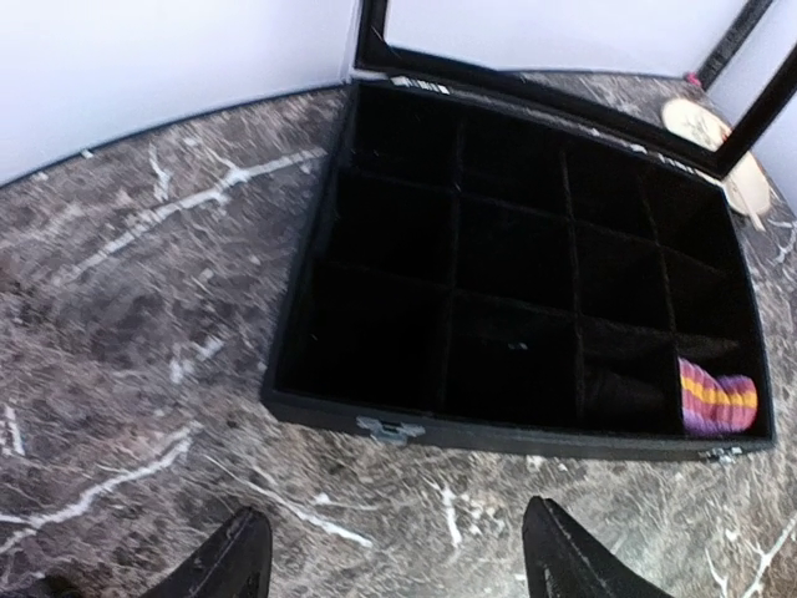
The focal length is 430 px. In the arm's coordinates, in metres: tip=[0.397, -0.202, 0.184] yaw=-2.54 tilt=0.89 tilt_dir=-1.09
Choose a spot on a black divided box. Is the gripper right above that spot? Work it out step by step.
Black divided box: at (498, 427)
Spot straight below the gripper: (356, 508)
Error right in the picture ≈ 0.064 m
Error up in the picture ≈ 0.039 m
Picture right, in the arm's axes = (cos(yaw), sin(yaw)) = (cos(-2.54), sin(-2.54)) = (-0.824, -0.566)
Picture up, in the arm's axes = (-sin(yaw), cos(yaw)) = (0.566, -0.824)
Move = error right × picture right + error up × picture up = 0.064 × (-0.824, -0.566) + 0.039 × (0.566, -0.824) = (-0.031, -0.068) m
New position = tip + move = (0.397, -0.202) + (-0.031, -0.068) = (0.366, -0.270) m
Length of the move = √((-0.031)² + (-0.068)²) = 0.075 m
Lined up (within 0.02 m)? 0.075 ≥ 0.02, so no
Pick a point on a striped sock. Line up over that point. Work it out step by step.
Striped sock: at (719, 401)
Spot straight below the gripper: (356, 508)
Error right in the picture ≈ 0.259 m
Error up in the picture ≈ 0.045 m
Picture right, in the arm's axes = (cos(yaw), sin(yaw)) = (cos(-2.54), sin(-2.54)) = (-0.824, -0.566)
Picture up, in the arm's axes = (-sin(yaw), cos(yaw)) = (0.566, -0.824)
Move = error right × picture right + error up × picture up = 0.259 × (-0.824, -0.566) + 0.045 × (0.566, -0.824) = (-0.188, -0.184) m
New position = tip + move = (0.397, -0.202) + (-0.188, -0.184) = (0.209, -0.386) m
Length of the move = √((-0.188)² + (-0.184)²) = 0.263 m
Already lined up (within 0.02 m)? 0.263 ≥ 0.02, so no
